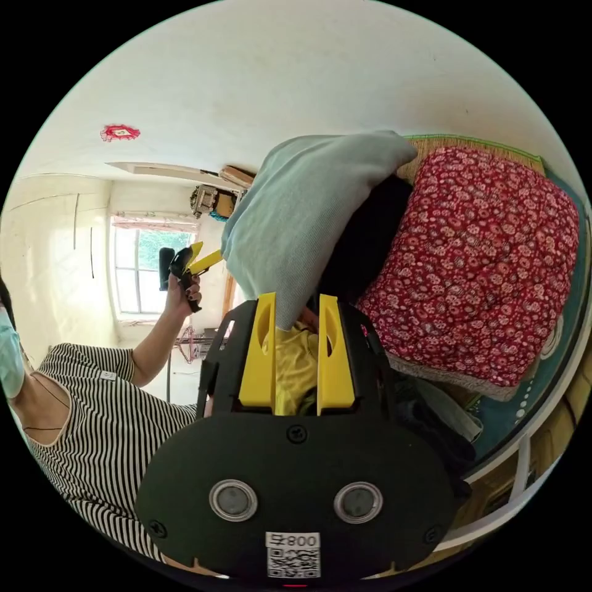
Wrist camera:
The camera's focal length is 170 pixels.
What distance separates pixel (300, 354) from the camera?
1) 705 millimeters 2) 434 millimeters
2)
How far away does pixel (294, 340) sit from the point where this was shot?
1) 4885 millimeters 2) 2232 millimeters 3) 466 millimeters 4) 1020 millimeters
3)
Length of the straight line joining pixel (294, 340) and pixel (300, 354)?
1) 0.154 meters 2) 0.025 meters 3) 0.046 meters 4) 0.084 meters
3)
